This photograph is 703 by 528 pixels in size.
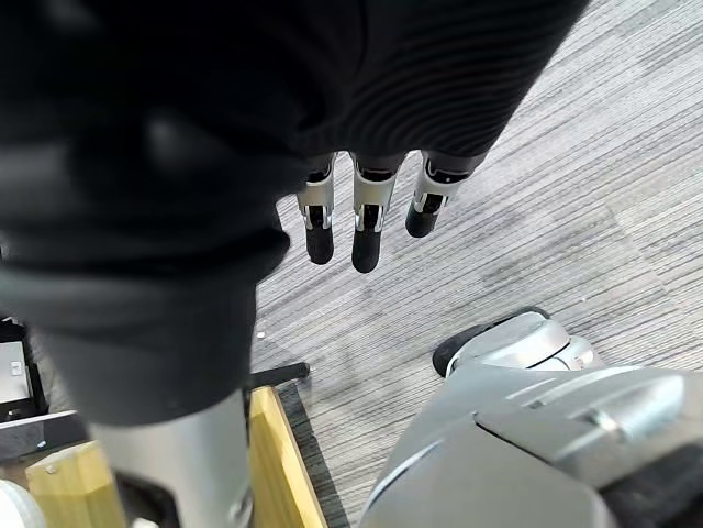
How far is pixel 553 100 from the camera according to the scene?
47.8cm

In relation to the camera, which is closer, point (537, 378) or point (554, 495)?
point (554, 495)

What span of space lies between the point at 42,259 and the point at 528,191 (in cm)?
55.2

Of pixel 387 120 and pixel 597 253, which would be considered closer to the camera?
pixel 387 120

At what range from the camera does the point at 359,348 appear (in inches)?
22.02

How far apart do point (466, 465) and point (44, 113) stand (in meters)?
0.12

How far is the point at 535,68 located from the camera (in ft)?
0.21

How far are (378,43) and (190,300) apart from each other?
0.158ft

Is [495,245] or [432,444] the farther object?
[495,245]

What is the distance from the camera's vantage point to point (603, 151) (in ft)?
1.48

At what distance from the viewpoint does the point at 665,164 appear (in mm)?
423

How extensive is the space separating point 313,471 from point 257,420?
0.526ft

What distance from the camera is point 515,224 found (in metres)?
0.48

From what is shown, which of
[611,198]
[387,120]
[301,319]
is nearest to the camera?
[387,120]

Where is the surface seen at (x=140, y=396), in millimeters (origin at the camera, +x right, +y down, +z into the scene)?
(-31, 18, 50)

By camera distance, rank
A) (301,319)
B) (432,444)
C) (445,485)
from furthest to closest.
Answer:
(301,319) → (432,444) → (445,485)

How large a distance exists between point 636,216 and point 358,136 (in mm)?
526

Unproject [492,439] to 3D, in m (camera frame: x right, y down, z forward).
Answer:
(0.049, 0.053, 0.108)

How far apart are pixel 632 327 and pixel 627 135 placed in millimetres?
257

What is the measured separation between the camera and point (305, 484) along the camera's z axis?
48.9 cm

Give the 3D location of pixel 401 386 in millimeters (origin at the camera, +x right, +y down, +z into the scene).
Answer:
(96, 174, 527)

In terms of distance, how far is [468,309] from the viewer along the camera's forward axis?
49.8cm

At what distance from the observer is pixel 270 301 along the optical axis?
0.64 m
